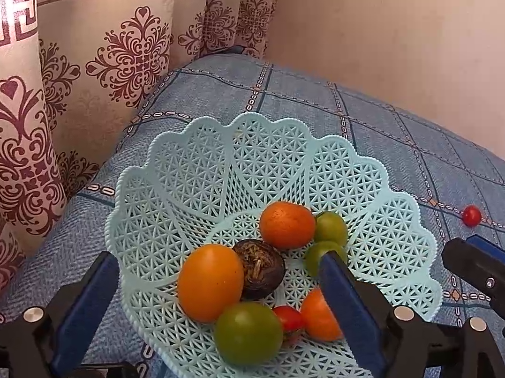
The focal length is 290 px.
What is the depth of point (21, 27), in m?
0.12
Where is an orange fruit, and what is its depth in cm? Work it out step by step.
Position in the image: (210, 278)
Edge pixels: (177, 283), (243, 283)
Apparent size = 243 − 177 = 66 px
Actual size ≈ 3.5 cm
Distance from the camera = focal length × actual size ÷ apparent size = 290 × 3.5 ÷ 66 = 15.4 cm
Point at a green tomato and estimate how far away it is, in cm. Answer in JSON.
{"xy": [249, 333], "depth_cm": 11.9}
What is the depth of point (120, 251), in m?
0.14
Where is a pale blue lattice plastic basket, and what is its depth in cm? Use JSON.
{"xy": [205, 183], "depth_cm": 22.2}
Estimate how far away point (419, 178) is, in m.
0.31
